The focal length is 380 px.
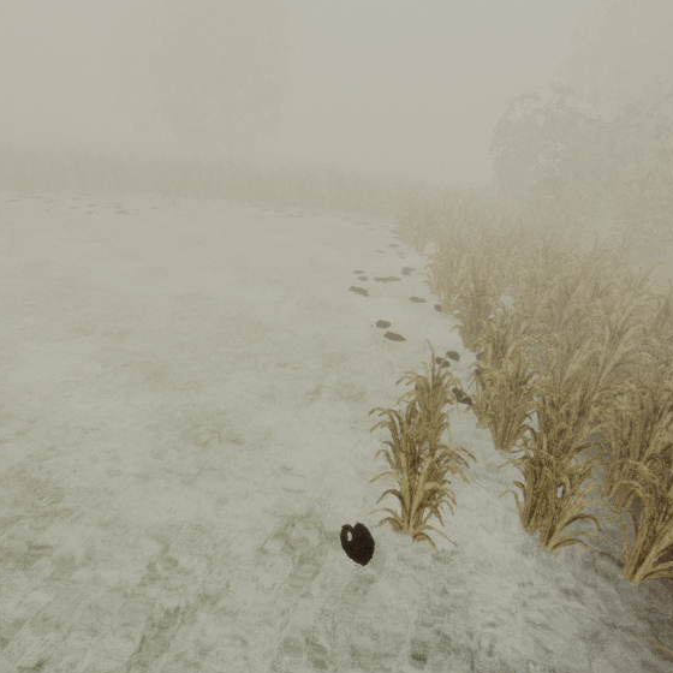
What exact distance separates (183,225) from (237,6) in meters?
25.4

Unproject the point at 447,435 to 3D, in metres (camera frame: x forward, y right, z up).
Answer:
(6.32, 1.81, -1.62)

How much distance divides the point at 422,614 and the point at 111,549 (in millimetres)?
3541

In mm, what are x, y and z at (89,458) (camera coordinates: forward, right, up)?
(5447, -3612, -1785)

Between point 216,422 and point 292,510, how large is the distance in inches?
83.7

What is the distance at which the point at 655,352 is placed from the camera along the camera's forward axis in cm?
592

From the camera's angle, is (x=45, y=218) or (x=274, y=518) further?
(x=45, y=218)

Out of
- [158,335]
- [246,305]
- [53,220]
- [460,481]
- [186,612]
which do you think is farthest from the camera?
[53,220]

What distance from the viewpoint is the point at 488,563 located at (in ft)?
14.4

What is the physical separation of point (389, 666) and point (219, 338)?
681cm

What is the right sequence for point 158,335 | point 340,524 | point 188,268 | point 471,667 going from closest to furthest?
point 471,667
point 340,524
point 158,335
point 188,268

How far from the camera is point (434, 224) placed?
1641 cm

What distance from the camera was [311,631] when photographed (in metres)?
3.78

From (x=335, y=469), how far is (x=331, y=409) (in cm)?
138

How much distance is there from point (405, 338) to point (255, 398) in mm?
4073

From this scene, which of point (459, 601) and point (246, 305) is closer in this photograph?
point (459, 601)

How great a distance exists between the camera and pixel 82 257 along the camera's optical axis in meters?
12.3

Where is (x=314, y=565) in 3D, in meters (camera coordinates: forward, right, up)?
(4.36, -0.26, -2.64)

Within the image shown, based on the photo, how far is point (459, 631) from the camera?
148 inches

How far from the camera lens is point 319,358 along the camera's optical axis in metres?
8.30

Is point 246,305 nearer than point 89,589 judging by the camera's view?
No

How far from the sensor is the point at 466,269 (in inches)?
413

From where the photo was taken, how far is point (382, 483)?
17.8 feet
